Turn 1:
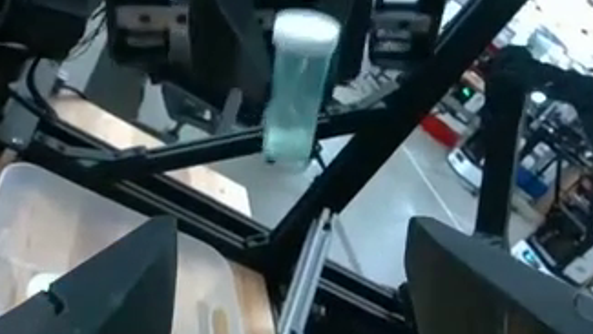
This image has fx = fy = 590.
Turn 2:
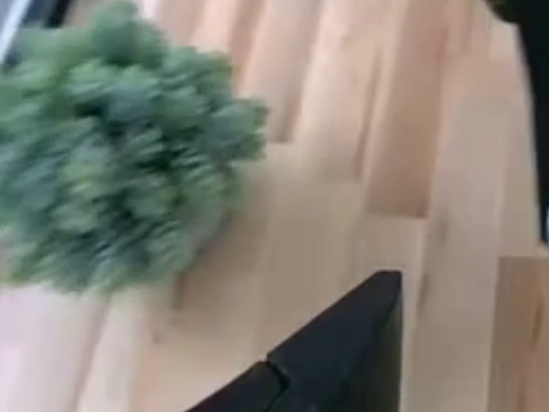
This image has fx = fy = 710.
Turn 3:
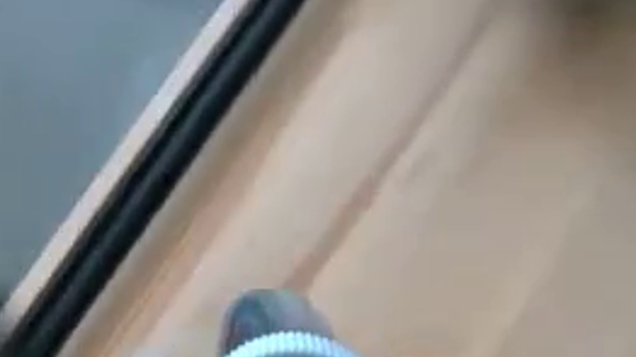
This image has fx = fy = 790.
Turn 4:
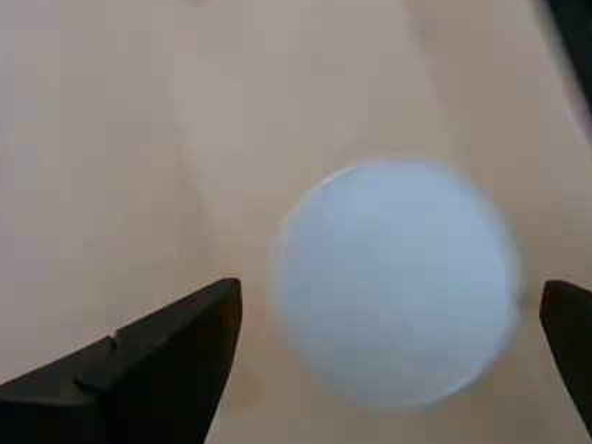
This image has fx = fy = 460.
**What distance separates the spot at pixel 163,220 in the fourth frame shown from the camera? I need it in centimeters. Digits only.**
15.7

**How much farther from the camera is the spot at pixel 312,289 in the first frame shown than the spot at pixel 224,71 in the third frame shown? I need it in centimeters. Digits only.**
18.2

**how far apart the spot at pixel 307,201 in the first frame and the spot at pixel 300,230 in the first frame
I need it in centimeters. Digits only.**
3.4

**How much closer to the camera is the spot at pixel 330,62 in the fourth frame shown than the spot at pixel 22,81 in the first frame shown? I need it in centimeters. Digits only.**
37.4

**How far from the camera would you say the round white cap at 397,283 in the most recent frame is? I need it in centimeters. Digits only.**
8.5

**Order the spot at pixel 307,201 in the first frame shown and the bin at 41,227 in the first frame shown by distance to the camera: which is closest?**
bin at 41,227 in the first frame shown

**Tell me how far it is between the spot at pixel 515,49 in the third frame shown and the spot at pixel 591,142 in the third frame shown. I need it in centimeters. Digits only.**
6.3

